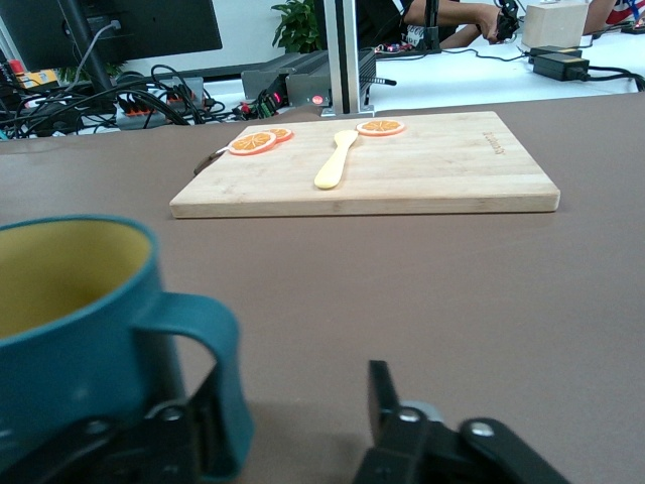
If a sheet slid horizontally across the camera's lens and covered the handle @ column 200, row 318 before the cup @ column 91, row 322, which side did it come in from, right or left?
right

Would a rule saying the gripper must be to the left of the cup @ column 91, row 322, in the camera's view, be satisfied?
no

